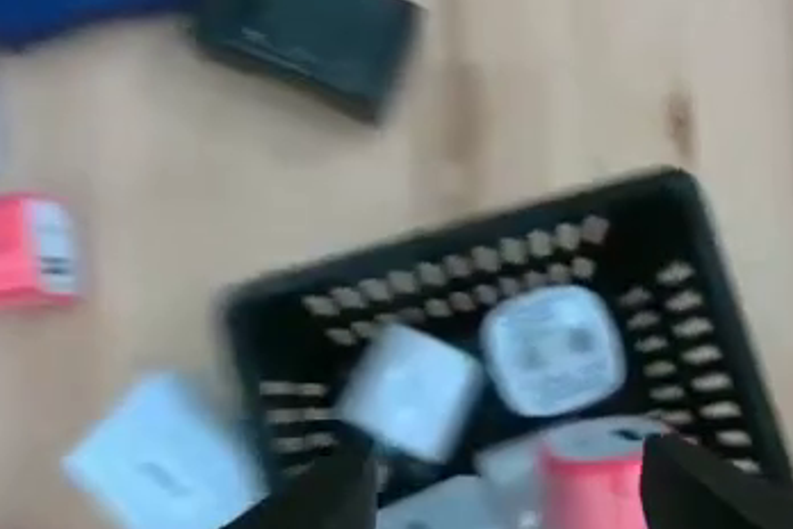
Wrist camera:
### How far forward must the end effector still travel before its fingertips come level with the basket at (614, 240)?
0.089 meters.

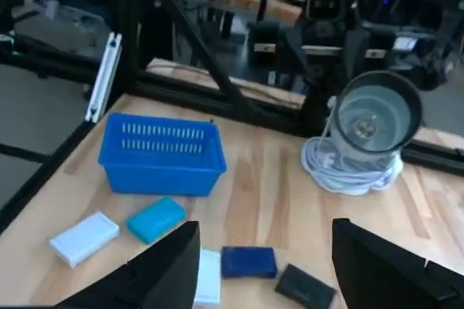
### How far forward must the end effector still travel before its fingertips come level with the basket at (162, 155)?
0.392 meters.

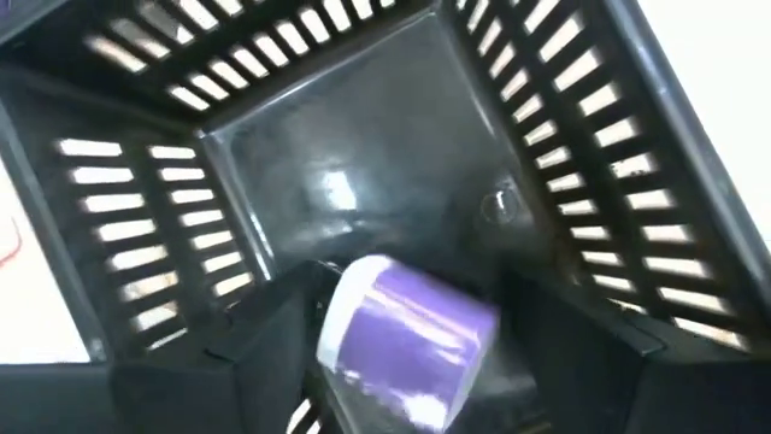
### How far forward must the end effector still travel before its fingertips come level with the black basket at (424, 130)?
0.034 meters.

